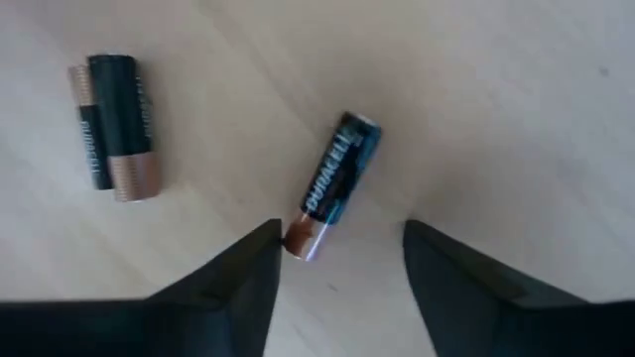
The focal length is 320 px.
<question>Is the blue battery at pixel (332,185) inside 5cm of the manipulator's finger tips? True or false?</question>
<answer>True</answer>
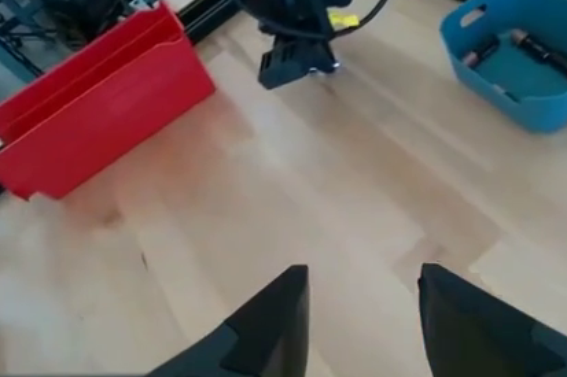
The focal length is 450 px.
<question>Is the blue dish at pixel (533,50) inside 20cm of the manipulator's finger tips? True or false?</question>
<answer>False</answer>
